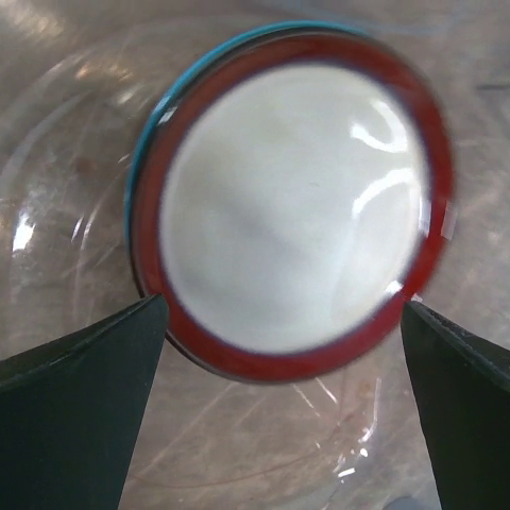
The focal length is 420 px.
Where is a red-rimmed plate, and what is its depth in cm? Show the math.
Position in the image: (290, 186)
Opposite edges: (261, 381), (315, 23)
Size in the image = sqrt((315 - 261)^2 + (381 - 23)^2) = 362 px
Physical size ≈ 19.8 cm
Distance from the camera = focal length * physical size / size in the image = 420 * 19.8 / 362 = 23.0 cm
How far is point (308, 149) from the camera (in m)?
0.237
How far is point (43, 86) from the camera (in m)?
0.186
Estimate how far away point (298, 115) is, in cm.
22.7
